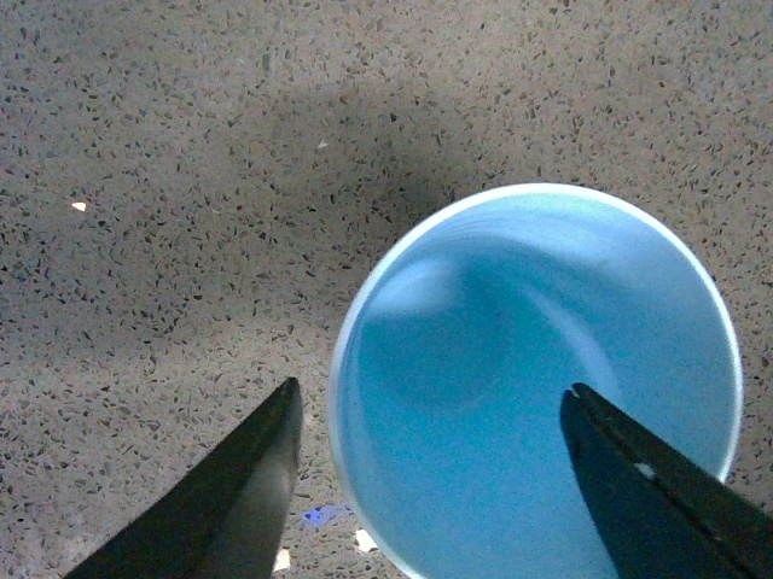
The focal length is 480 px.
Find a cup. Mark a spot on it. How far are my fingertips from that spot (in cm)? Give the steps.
Where the fingertips would meet: at (428, 397), depth ≈ 10.2 cm
Cup: at (439, 404), depth ≈ 16.5 cm
Forward = object depth - fingertip depth = 16.5 - 10.2 = 6.3 cm
Right of the fingertips ≈ 0.9 cm
Down from the fingertips ≈ 1.6 cm
Straight-line distance = √(forward² + right² + down²) = √(6.3² + 0.9² + 1.6²) = 6.6 cm
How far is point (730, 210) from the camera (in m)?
0.182
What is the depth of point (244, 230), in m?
0.160
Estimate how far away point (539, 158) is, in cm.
17.2
